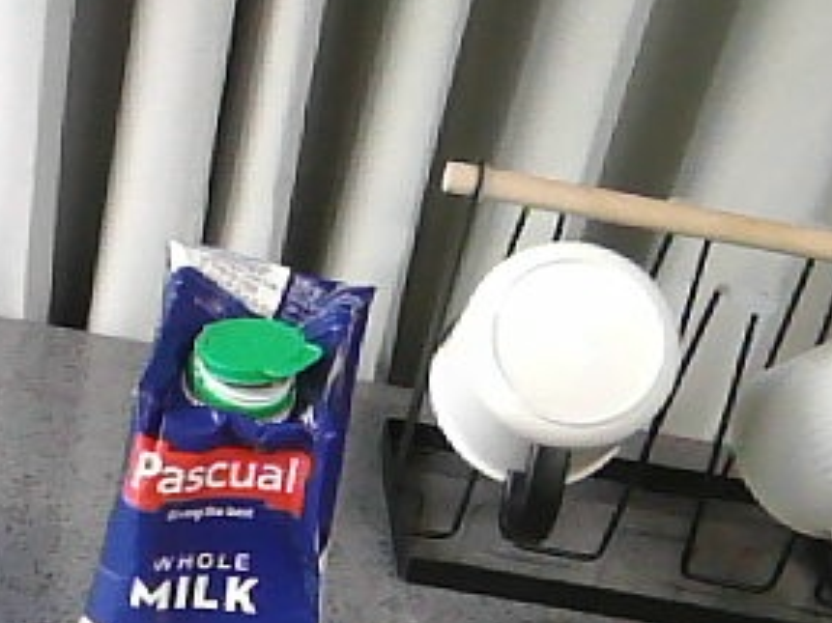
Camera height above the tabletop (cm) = 36.7
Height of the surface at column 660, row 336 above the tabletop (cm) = 14.7
